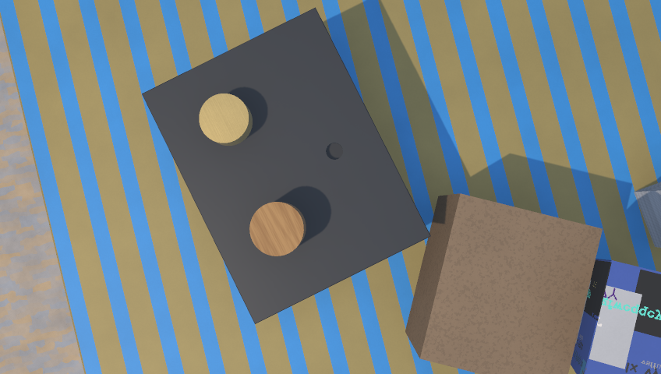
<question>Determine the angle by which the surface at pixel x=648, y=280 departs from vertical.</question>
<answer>75°.</answer>
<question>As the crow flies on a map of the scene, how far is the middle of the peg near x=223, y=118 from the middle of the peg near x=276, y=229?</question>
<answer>7 cm.</answer>
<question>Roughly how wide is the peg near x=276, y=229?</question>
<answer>3 cm.</answer>
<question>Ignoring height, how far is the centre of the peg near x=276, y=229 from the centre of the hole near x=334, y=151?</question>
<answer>6 cm.</answer>
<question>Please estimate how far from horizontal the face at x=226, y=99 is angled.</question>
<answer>0°.</answer>
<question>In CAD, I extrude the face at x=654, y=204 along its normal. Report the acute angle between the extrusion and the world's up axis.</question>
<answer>90°.</answer>
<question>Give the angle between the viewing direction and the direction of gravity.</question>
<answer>2°.</answer>
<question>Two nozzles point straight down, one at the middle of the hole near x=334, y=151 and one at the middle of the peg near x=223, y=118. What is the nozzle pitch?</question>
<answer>6 cm.</answer>
